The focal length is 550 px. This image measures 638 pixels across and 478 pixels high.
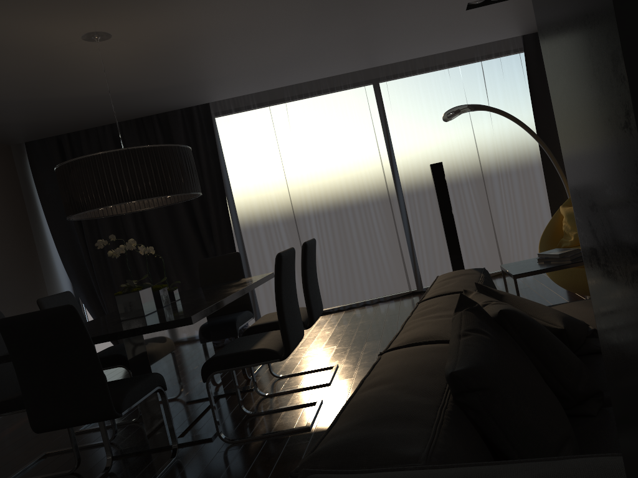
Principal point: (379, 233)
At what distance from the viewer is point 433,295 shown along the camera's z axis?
2365mm

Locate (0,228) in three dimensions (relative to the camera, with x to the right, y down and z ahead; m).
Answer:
(-3.61, -0.05, 5.23)

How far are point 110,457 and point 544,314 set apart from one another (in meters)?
2.51

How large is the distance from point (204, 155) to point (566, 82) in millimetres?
6072

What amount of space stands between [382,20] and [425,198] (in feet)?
7.71

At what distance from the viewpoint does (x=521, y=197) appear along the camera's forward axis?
624 centimetres

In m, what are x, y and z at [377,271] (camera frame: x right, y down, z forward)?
(-0.02, 0.43, 6.25)

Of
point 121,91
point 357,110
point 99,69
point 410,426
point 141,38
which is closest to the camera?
point 410,426

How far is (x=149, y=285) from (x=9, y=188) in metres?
3.36

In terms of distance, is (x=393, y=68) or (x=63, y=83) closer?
(x=63, y=83)

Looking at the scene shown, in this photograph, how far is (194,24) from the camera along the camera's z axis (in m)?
3.57

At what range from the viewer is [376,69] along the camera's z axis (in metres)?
6.16

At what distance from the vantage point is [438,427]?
1.07 m

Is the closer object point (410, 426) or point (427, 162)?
point (410, 426)

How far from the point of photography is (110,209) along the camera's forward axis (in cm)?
334

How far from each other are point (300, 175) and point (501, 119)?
2376 millimetres

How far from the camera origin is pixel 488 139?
6226 mm

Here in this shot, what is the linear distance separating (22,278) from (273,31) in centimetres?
361

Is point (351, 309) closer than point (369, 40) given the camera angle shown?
No

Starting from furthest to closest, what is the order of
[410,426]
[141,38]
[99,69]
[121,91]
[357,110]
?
[357,110], [121,91], [99,69], [141,38], [410,426]

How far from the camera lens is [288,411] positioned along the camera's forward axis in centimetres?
330

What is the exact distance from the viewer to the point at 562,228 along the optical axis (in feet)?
15.8

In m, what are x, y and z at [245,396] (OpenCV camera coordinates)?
(-0.93, 1.13, 3.80)
